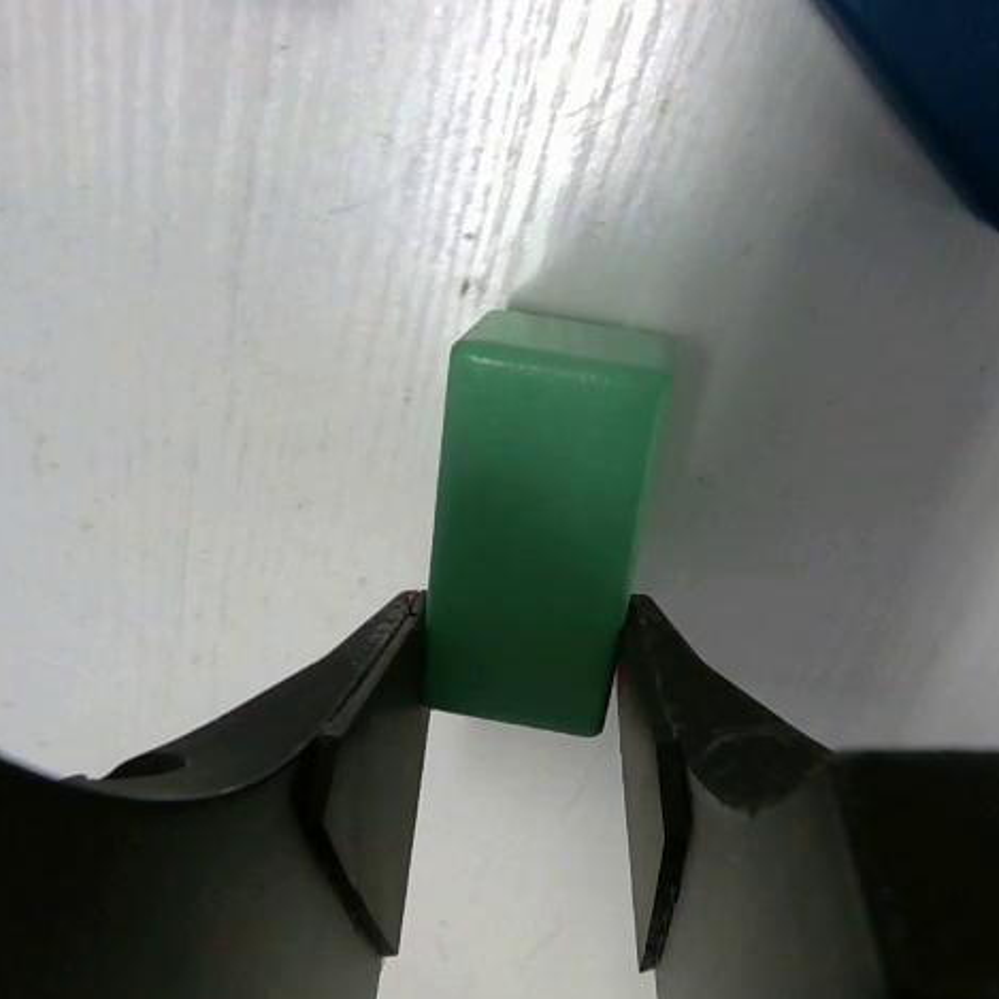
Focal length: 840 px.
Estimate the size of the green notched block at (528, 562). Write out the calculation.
Actual size ≈ 6.5 cm
Endpoints: (502, 721), (569, 320)
Apparent size = √((569 − 502)² + (721 − 320)²) = 407 px
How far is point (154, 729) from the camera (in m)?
0.21
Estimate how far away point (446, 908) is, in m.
0.22
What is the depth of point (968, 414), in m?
0.14
